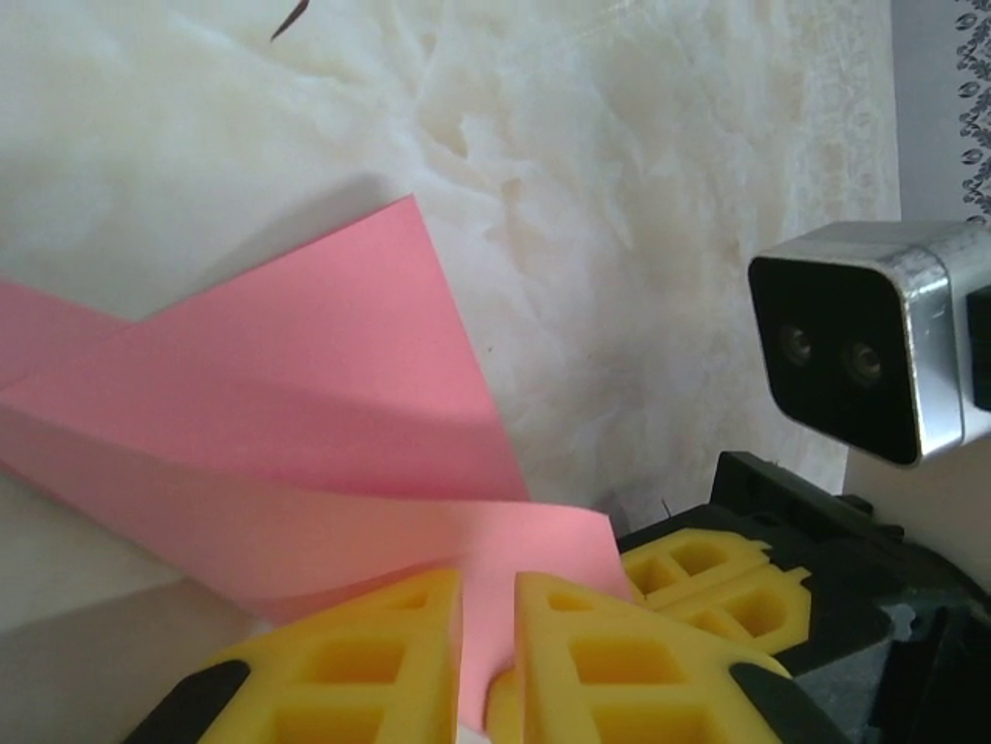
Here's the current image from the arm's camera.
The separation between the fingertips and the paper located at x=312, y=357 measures 5 centimeters.
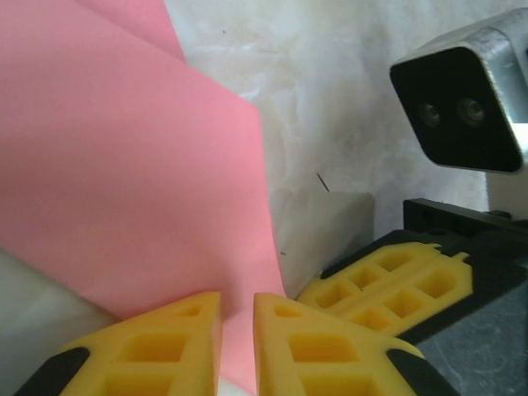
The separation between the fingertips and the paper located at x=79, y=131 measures 6 centimeters.
